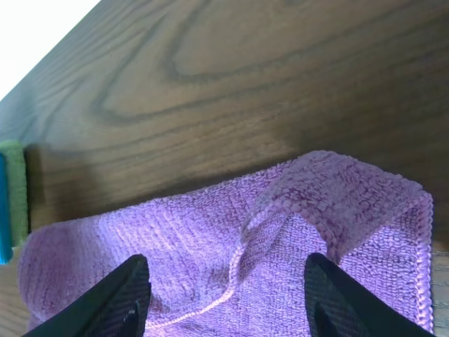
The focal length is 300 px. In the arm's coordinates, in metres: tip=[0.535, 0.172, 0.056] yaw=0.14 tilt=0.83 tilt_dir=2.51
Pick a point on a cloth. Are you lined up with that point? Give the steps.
Cloth: at (226, 238)
Where the gripper would land, going straight down: (297, 255)
Gap right in the picture ≈ -0.037 m
Gap up in the picture ≈ 0.005 m
Picture right, in the arm's axes = (cos(yaw), sin(yaw)) = (cos(0.14), sin(0.14)) = (0.990, 0.140)
Picture up, in the arm's axes = (-sin(yaw), cos(yaw)) = (-0.140, 0.990)
Move = gap right · picture right + gap up · picture up = -0.037 · (0.990, 0.140) + 0.005 · (-0.140, 0.990) = (-0.037, 0.000) m
New position = tip + move = (0.535, 0.172) + (-0.037, 0.000) = (0.498, 0.172) m
Distance to move = √((-0.037)² + 0.000²) = 0.037 m
Lined up (within 0.02 m)? 0.037 ≥ 0.02, so no
